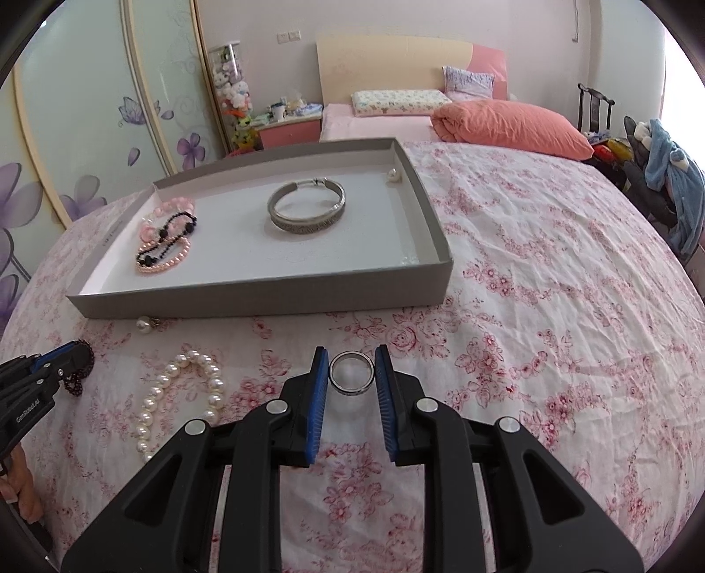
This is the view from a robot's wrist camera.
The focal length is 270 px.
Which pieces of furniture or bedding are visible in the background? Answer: A bed with a headboard, pillows, pink-orange bedding, a bedside table and a chair are visible.
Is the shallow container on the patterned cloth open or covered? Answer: Open
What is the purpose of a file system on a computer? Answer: A file system organises how data is stored on and retrieved from a storage device.
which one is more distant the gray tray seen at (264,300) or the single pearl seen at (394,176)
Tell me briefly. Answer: My answer is the single pearl.
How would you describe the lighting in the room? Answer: Bright, with light from the right
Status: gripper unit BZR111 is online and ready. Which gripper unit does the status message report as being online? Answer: BZR111
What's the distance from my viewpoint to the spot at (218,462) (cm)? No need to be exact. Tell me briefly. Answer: Close to 6 cm.
